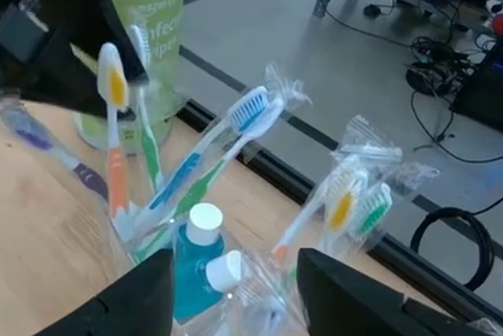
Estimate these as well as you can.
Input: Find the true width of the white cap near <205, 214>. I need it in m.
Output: 0.020
